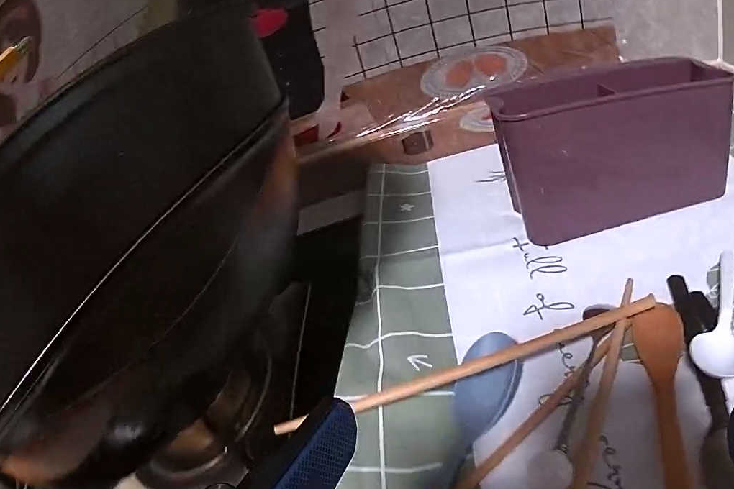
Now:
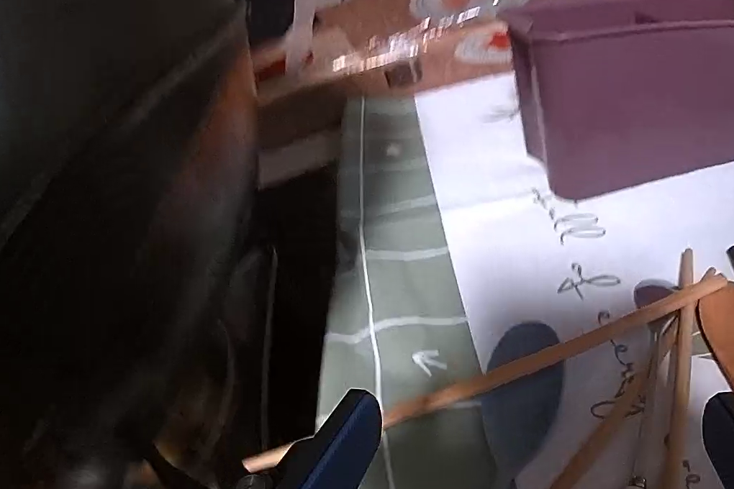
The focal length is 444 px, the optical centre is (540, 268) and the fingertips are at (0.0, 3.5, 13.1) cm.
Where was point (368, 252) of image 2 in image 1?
[380, 285]
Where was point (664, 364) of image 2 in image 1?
[598, 367]
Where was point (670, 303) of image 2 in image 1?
[604, 318]
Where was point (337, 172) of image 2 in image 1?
[360, 225]
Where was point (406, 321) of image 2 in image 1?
[405, 334]
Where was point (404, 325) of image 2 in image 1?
[403, 336]
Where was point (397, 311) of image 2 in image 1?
[399, 327]
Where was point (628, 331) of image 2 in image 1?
[570, 341]
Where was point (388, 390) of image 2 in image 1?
[387, 381]
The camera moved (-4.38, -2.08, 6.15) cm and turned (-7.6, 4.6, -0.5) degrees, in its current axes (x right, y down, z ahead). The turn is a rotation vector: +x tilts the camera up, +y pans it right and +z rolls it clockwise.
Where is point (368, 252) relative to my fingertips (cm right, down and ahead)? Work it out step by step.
In image 1: (380, 285)
Lens distortion: small
With the camera's turn undone = (380, 285) rotated by (7.6, -4.6, 0.5) degrees = (338, 224)
Disparity in x = 338 - 368 = -30 px
Pixels from centre = 338 - 540 = -202 px
Depth = (focal length * move right - pixels from centre * move ahead) / disparity = (444 * (-4.38) - (-202) * 6.15) / (-30) = (-1944.72 - (-1242.3)) / (-30) = -702.42 / (-30) = 23.4 cm
Right of the camera: about -9.6 cm
Down from the camera: about -0.9 cm
From the fingertips = (right, down, depth) - fingertips = (-9.6, -0.9, 23.4) - (0.0, 3.5, 13.1) = (-9.6, -4.4, 10.3) cm
If I closed now, would that point be between the fingertips? no
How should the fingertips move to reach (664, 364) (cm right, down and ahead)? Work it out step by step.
In image 1: (598, 367)
Lens distortion: small
With the camera's turn undone = (598, 367) rotated by (7.6, -4.6, 0.5) degrees = (561, 306)
Disparity in x = 561 - 664 = -103 px
Pixels from centre = 561 - 540 = 21 px
Depth = (focal length * move right - pixels from centre * move ahead) / disparity = (444 * (-4.38) - 21 * 6.15) / (-103) = (-1944.72 - 129.15) / (-103) = -2073.87 / (-103) = 20.1 cm
Right of the camera: about 5.8 cm
Down from the camera: about 4.6 cm
From the fingertips = (right, down, depth) - fingertips = (5.8, 4.6, 20.1) - (0.0, 3.5, 13.1) = (5.8, 1.1, 7.0) cm
If I closed now, would that point be between the fingertips? no
